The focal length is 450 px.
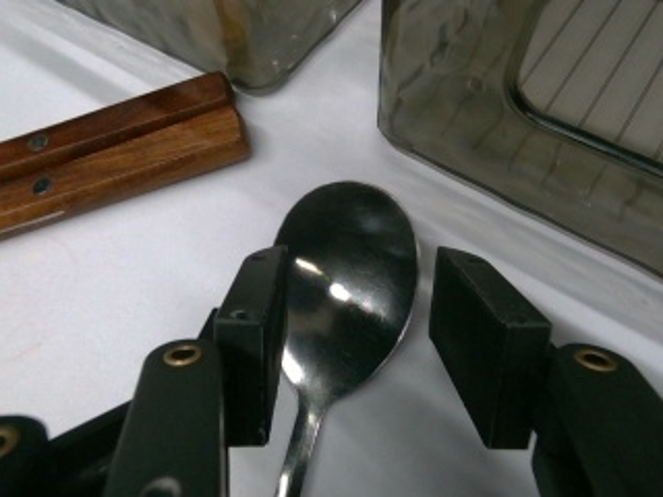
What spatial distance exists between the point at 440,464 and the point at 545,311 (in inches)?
1.74

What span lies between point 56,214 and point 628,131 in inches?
6.43

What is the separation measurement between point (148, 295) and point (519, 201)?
0.331ft

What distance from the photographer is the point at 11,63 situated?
0.551 ft

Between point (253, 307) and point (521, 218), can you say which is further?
point (521, 218)

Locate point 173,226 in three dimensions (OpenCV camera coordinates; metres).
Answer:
(-0.045, -0.006, 0.127)

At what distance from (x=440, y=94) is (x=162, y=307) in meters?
0.087

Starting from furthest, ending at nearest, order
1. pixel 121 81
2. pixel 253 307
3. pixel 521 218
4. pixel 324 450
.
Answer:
pixel 121 81
pixel 521 218
pixel 324 450
pixel 253 307

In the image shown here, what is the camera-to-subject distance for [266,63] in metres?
0.140

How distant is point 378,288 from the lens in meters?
0.097

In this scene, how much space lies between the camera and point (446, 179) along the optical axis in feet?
0.424

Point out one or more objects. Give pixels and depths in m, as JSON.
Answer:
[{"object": "spoon", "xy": [349, 261], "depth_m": 0.099}]

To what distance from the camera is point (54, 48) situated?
0.169 m

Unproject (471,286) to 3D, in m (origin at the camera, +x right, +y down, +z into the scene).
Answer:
(0.024, 0.006, 0.077)

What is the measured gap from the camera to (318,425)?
0.102 m

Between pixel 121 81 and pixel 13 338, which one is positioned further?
pixel 121 81

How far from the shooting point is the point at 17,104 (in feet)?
0.515

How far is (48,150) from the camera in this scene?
13.2 cm
